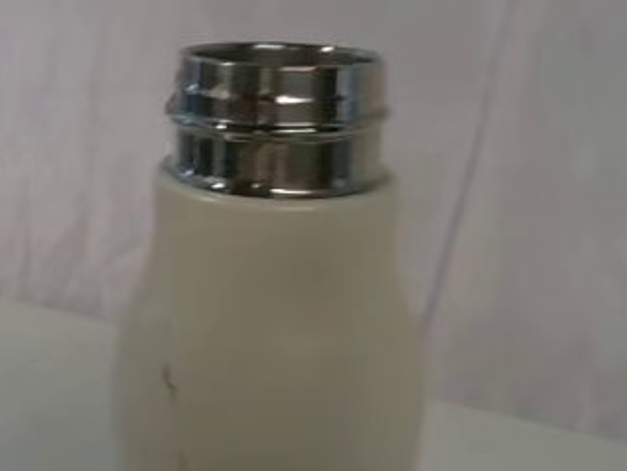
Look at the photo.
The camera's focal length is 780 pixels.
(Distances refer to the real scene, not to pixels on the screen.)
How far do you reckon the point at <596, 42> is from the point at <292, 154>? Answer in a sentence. The segment joining the point at <596, 42> and the point at <292, 154> has a length of 35.3 centimetres.
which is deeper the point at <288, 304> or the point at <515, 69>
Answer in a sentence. Ranking the point at <288, 304> and the point at <515, 69> by depth, the farther comes out as the point at <515, 69>.
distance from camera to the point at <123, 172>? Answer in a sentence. Along the camera's viewing axis, the point at <123, 172> is 56.4 centimetres out.
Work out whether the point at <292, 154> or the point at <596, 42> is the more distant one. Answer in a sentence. Of the point at <292, 154> and the point at <596, 42>, the one farther from the camera is the point at <596, 42>.
